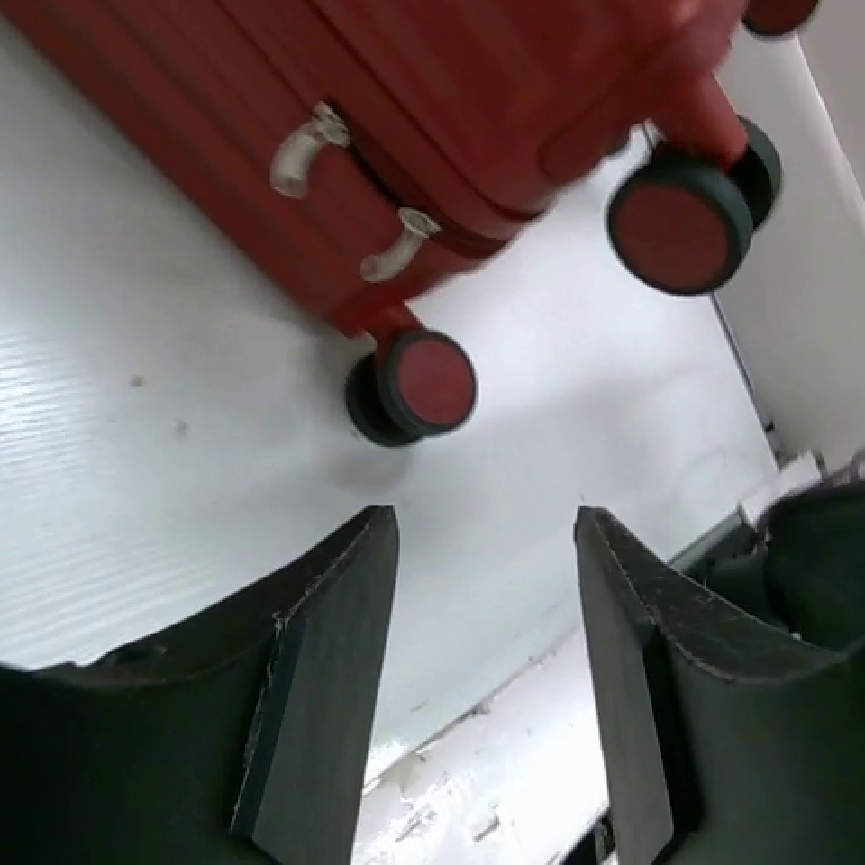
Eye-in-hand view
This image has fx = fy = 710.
Measured horizontally, which is nearer the right border of the photo: the wheel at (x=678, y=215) or the luggage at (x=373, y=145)? -> The wheel.
Poking the wheel so it drifts away from the luggage: left or right side, as the camera sees it? -> Left.
